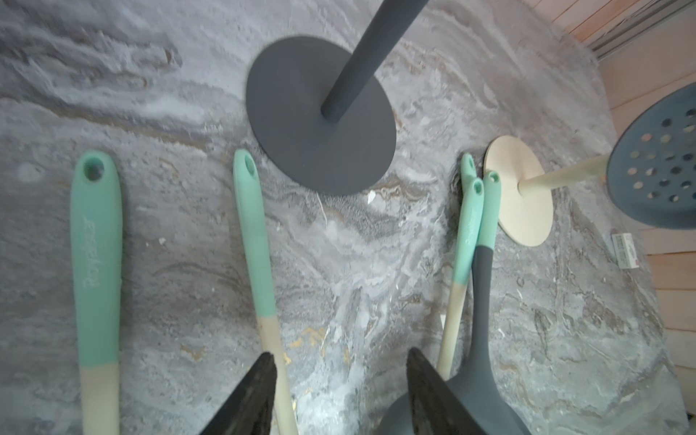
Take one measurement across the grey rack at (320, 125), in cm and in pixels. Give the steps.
True size ≈ 13.2 cm
Opposite edges: (249, 69), (388, 100)
Size in pixels = √((388 - 249)² + (100 - 69)²) = 142 px
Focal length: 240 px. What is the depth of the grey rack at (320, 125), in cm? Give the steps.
Depth = focal length · true size / size in pixels = 240 · 13.2 / 142 = 22.3 cm
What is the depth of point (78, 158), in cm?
14.1
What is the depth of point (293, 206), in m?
0.188
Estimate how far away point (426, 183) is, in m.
0.252
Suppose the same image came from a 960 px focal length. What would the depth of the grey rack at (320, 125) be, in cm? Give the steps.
Depth = focal length · true size / size in pixels = 960 · 13.2 / 142 = 89.2 cm
